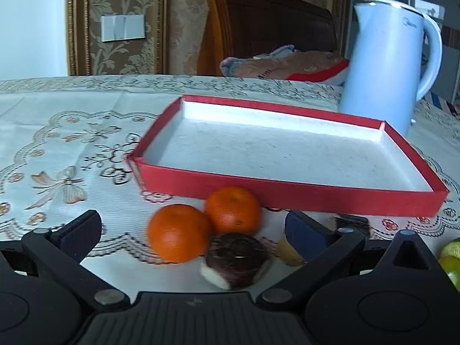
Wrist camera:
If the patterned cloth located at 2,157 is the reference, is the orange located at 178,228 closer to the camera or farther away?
closer
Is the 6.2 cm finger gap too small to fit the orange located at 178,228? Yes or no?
no
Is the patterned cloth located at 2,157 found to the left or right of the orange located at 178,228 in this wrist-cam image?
left
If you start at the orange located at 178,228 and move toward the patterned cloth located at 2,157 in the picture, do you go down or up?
up
